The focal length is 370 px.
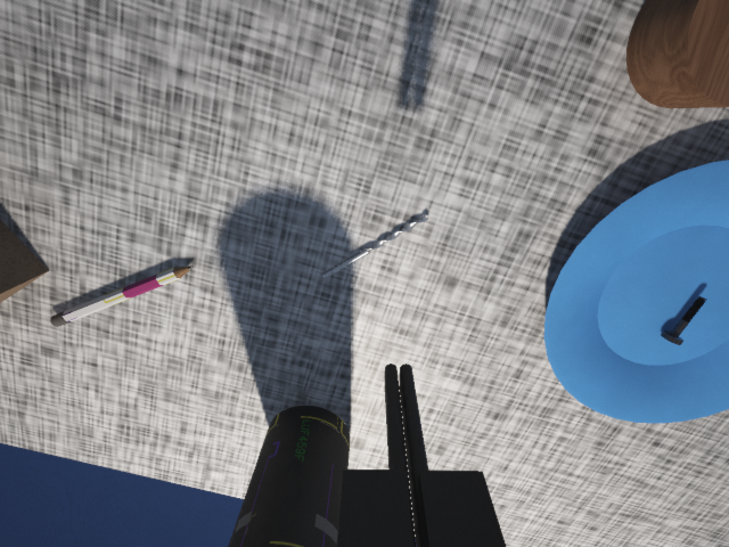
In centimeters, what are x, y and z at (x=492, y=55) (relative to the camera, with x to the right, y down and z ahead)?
(5.5, -9.3, 15.9)

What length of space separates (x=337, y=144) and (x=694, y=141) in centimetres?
16.3

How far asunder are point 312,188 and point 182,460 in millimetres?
212

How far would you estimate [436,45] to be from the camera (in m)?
0.159

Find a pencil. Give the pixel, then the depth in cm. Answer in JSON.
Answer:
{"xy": [120, 295], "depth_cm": 20.2}

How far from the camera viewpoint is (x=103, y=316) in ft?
0.706

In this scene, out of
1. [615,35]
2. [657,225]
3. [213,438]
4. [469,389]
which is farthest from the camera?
[213,438]

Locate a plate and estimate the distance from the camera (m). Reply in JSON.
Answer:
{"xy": [648, 299], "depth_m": 0.197}

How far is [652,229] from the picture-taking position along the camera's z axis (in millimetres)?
178

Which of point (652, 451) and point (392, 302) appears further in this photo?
point (652, 451)

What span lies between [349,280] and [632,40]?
162 mm

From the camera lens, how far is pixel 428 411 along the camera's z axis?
23.6 centimetres

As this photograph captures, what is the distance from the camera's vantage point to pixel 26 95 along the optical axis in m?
0.170

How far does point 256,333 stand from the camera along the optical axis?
0.711 ft

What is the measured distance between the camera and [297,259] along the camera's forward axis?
7.80 inches

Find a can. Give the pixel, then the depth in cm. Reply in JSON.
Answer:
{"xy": [296, 482], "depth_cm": 18.2}

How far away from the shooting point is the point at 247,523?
0.168 meters

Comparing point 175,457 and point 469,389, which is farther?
point 175,457

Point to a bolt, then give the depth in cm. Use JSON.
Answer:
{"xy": [684, 323], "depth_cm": 19.5}

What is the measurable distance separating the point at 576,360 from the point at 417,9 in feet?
0.620

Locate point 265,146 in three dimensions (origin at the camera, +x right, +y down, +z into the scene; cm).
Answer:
(-4.6, -6.0, 17.6)
